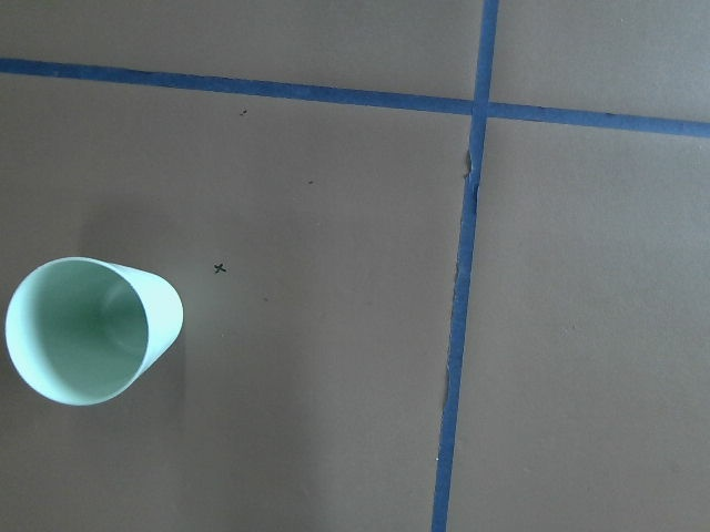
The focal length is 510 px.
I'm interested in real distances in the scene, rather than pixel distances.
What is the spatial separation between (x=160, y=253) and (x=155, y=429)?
12.0 centimetres

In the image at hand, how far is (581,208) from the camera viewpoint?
34.8 centimetres

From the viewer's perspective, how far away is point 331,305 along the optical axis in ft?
1.144

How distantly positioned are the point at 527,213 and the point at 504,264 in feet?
0.125

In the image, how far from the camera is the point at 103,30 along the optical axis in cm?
34.3

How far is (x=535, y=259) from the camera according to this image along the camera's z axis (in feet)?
1.145

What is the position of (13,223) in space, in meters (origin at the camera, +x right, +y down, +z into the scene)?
(-0.231, -0.028, 0.345)

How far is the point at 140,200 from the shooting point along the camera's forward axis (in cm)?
34.6

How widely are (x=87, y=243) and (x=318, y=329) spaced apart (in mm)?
167

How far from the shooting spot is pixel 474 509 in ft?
1.156

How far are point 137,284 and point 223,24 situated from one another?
0.187 metres

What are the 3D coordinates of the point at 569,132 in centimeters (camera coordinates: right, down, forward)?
(14.4, -8.9, 34.7)

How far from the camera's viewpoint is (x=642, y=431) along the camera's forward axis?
0.352 metres

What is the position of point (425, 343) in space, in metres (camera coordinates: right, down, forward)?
(0.047, 0.054, 0.350)

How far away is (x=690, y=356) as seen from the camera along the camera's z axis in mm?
351

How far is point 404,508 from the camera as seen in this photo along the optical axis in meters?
0.352

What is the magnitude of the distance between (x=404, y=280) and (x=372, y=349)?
5.2 centimetres

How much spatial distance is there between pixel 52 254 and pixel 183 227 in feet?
0.296
